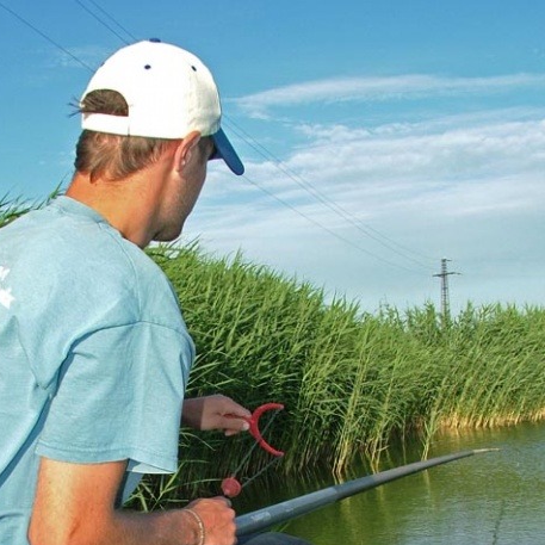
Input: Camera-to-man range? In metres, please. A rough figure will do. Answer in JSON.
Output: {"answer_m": 1.9}
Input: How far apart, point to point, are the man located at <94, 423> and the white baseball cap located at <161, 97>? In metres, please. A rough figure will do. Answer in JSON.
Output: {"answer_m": 0.5}
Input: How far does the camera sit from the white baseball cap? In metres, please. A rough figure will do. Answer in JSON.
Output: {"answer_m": 2.1}
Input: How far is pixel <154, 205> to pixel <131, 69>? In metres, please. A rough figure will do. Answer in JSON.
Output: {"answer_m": 0.2}
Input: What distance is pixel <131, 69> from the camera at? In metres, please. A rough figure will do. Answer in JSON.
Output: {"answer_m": 2.1}
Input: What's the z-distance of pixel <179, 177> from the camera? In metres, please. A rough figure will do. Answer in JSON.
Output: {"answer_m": 2.1}
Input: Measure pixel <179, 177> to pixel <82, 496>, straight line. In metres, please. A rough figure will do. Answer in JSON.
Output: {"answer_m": 0.5}
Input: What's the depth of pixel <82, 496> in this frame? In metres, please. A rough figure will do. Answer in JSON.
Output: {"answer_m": 1.9}
